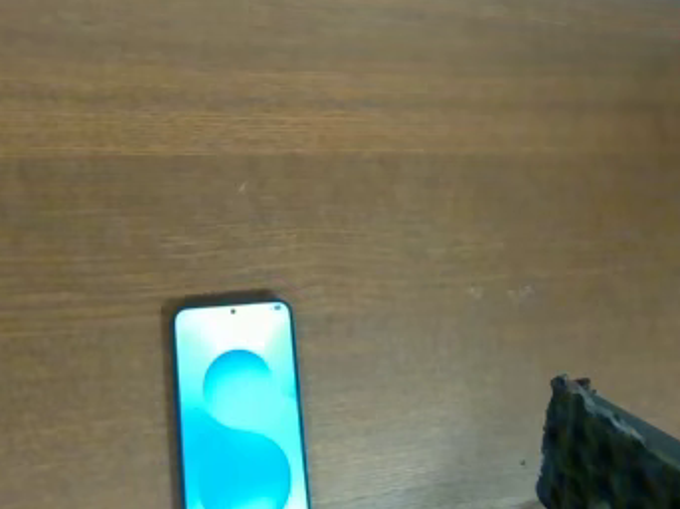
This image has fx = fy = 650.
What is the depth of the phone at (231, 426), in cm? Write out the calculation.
Physical span ≈ 7.3 cm
Edge pixels: (180, 430), (301, 421)
Span in pixels = √((301 − 180)² + (430 − 421)²) = 121 px
Distance = focal length × physical span / span in pixels = 650 × 7.3 / 121 = 39.2 cm
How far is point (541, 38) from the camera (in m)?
0.529
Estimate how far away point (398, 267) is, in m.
0.445
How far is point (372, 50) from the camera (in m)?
0.480
